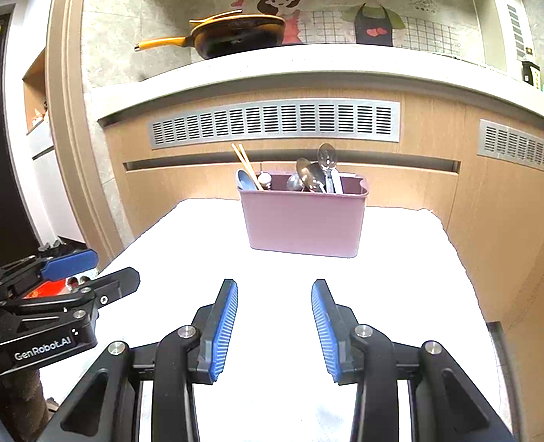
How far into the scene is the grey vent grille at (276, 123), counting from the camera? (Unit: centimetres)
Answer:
46.3
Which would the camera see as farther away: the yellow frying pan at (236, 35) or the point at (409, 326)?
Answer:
yellow frying pan at (236, 35)
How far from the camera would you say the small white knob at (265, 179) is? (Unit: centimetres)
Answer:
38.9
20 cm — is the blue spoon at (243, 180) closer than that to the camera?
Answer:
No
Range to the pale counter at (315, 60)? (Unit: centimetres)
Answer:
36.1
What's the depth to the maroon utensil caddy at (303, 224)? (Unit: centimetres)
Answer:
34.3
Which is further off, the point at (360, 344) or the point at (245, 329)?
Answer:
point at (245, 329)
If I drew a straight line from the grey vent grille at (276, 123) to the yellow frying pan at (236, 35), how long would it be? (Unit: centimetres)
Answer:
35.4
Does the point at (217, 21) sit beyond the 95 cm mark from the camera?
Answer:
No
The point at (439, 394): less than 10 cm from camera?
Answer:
Yes
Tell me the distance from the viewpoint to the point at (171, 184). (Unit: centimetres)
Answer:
60.7
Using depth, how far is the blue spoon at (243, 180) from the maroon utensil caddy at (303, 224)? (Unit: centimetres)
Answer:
11.0
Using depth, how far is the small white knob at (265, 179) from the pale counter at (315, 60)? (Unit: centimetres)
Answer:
24.2
